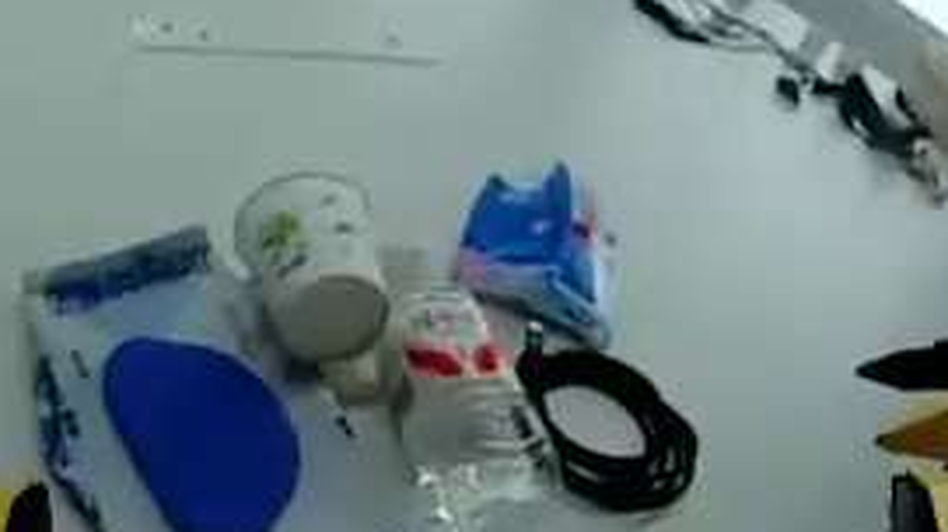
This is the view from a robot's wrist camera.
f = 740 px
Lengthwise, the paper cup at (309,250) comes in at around 3.8 in.
